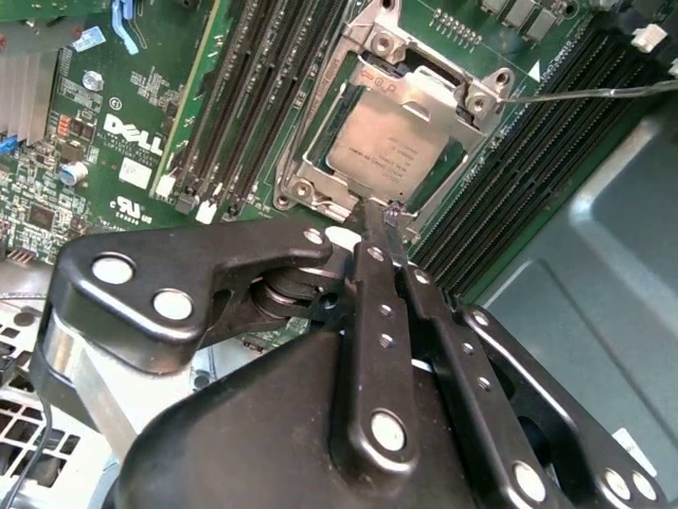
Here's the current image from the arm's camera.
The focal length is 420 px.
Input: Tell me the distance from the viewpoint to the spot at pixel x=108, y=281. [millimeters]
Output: ~67 mm.
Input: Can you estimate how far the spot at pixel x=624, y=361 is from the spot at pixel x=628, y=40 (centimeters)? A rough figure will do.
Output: ~12 cm.
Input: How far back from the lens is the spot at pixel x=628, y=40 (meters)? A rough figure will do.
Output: ~0.15 m.
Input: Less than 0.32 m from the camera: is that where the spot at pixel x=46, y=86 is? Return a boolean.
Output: True
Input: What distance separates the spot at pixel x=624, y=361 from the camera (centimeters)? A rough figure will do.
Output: ~14 cm.
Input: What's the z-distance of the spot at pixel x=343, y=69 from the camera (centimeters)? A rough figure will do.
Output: ~17 cm.
